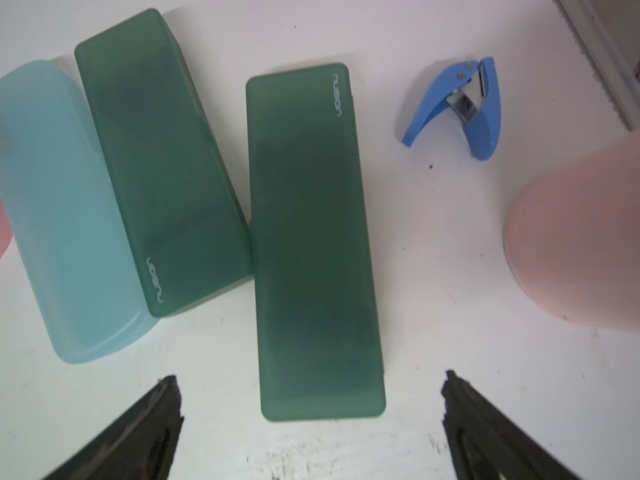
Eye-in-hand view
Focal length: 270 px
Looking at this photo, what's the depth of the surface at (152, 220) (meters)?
0.17 meters.
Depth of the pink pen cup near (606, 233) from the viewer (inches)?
Roughly 5 inches from the viewpoint.
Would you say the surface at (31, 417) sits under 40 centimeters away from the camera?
yep
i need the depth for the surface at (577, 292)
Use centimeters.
Its depth is about 14 centimeters.
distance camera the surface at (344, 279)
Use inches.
Maybe 6 inches.
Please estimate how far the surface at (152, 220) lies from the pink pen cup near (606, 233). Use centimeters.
My estimate is 23 centimeters.
